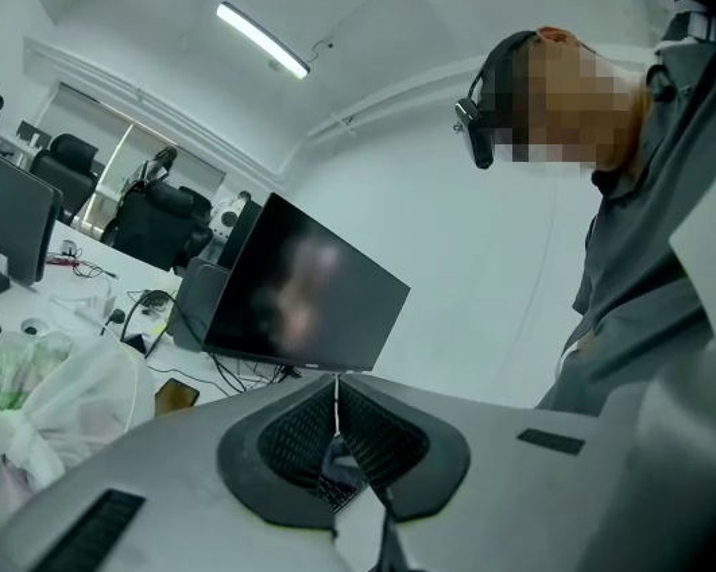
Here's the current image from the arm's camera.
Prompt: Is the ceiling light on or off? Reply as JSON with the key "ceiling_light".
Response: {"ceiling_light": "on"}

Prompt: Would the spot at (514, 315) be farther from the viewpoint than the monitor at (304, 289)? True or false?
Response: true

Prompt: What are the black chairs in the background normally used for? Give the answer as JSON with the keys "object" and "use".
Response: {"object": "black chairs", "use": "sitting on, usually at a desk"}

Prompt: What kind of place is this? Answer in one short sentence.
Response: It is an office-like room with white walls.

